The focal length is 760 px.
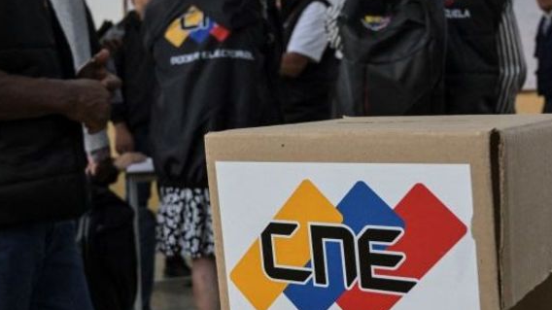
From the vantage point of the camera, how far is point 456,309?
0.62 m

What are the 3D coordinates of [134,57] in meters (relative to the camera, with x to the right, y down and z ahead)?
(-0.48, -0.33, 2.62)

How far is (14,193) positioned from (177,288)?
2593mm

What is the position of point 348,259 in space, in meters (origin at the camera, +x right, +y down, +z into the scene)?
(0.06, 0.09, 0.67)

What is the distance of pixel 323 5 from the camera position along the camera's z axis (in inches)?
114

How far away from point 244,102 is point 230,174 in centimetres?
134

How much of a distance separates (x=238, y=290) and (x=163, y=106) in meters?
1.43

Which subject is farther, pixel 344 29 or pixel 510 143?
pixel 344 29

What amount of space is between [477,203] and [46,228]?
806 mm

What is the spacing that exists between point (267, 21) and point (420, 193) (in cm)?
161

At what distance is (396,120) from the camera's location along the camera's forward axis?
2.68 feet

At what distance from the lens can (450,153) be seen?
0.60m

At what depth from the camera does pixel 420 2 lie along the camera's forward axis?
1805 millimetres

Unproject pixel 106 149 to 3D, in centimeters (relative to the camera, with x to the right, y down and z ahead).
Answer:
(-41, -1, 186)

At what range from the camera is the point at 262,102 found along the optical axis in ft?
6.91

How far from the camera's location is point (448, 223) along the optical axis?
0.61 m

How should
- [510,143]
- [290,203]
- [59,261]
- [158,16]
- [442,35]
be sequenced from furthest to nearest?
[158,16]
[442,35]
[59,261]
[290,203]
[510,143]

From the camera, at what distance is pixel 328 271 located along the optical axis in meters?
0.69

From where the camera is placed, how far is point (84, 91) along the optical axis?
1162mm

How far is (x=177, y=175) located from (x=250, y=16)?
1.58 ft

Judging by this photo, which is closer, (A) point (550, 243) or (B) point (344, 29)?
(A) point (550, 243)

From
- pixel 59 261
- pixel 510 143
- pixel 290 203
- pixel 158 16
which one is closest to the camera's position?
pixel 510 143

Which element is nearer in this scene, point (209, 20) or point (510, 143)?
point (510, 143)
